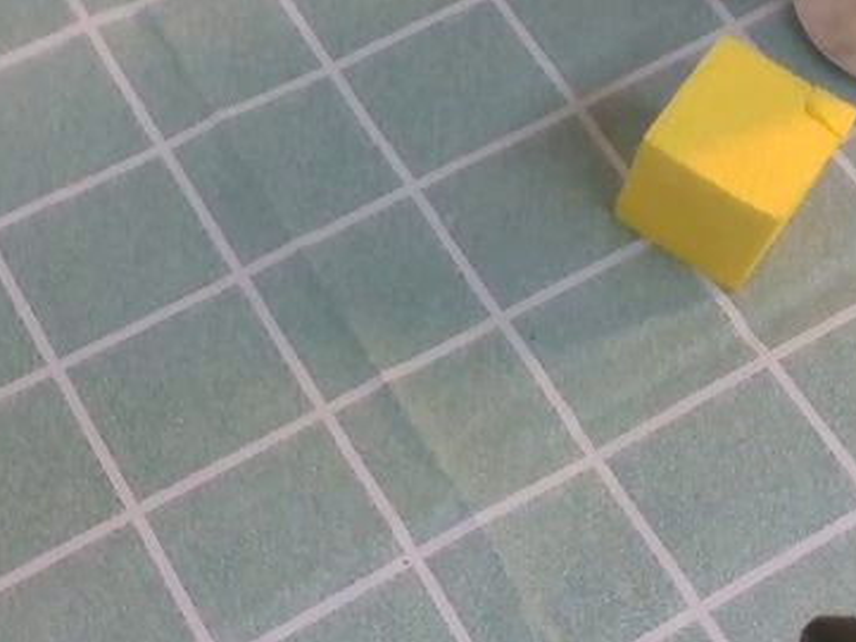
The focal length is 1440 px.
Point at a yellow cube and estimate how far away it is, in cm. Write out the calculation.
Pixel: (731, 155)
Endpoints: (668, 250), (788, 73)
Apparent span = sqrt((788 - 668)^2 + (250 - 73)^2) = 214 px
True span ≈ 4.7 cm
Depth = focal length * true span / apparent span = 1440 * 4.7 / 214 = 31.6 cm
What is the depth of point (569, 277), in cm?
34.2
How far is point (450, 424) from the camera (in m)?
0.33
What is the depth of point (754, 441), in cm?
32.7
